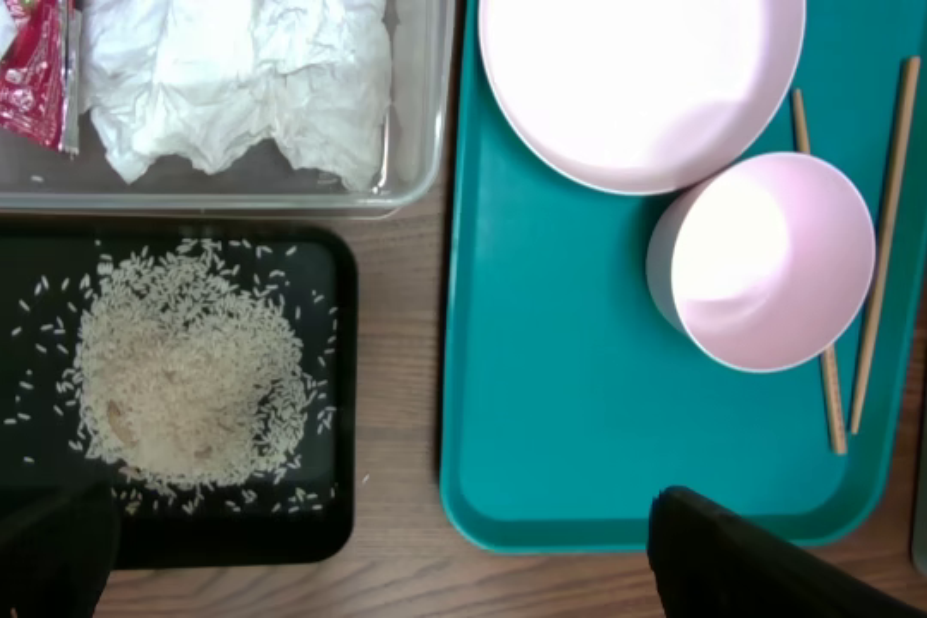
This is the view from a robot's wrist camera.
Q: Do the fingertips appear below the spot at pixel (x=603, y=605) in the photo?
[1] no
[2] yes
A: [1]
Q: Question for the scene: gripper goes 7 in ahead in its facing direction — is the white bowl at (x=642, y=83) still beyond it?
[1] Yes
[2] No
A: [1]
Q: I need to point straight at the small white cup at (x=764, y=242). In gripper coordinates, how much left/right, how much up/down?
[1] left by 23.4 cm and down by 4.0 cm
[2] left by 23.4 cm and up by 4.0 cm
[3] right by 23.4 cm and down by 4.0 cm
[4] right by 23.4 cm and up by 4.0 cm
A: [3]
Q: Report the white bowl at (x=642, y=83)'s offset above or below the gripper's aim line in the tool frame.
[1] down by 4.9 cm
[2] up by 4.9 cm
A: [2]
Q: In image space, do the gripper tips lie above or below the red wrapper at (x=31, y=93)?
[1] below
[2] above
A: [1]
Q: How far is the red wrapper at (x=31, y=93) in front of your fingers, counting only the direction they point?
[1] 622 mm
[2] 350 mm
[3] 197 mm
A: [3]
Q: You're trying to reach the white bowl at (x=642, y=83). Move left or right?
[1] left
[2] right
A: [2]
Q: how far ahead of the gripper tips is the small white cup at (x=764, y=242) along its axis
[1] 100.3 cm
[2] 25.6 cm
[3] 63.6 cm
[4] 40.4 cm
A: [2]
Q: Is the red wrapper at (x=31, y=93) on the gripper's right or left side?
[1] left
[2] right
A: [1]
